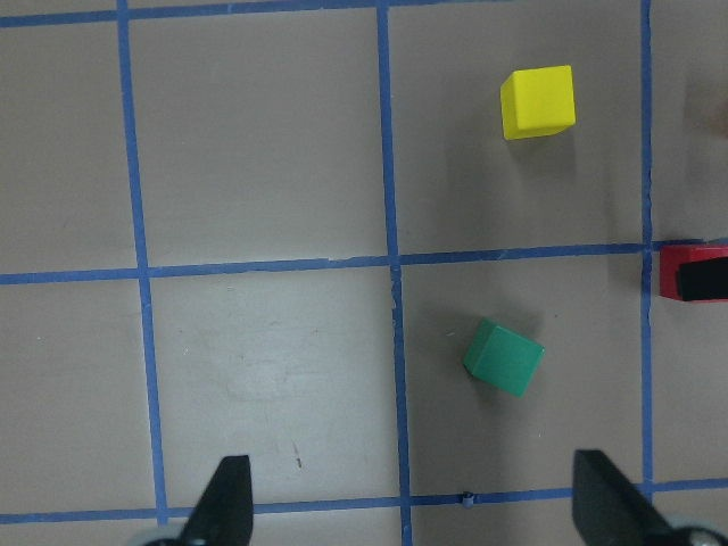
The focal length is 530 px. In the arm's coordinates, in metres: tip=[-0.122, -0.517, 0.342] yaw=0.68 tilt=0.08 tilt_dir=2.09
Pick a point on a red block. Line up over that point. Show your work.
Red block: pixel (673, 255)
Spot straight below the gripper: (378, 324)
Offset right in the image ~ 0.271 m
Offset up in the image ~ 0.060 m
Image right, in the arm's axes = (cos(yaw), sin(yaw)) = (cos(0.68), sin(0.68)) = (0.778, 0.629)
Image up, in the arm's axes = (-sin(yaw), cos(yaw)) = (-0.629, 0.778)
Move = offset right * image right + offset up * image up = 0.271 * (0.778, 0.629) + 0.060 * (-0.629, 0.778) = (0.173, 0.217) m
Goal = tip + move = (-0.122, -0.517) + (0.173, 0.217) = (0.051, -0.300) m
Length of the move = sqrt(0.173**2 + 0.217**2) = 0.278 m
Lined up before moving (within 0.02 m)? 0.278 >= 0.02, so no
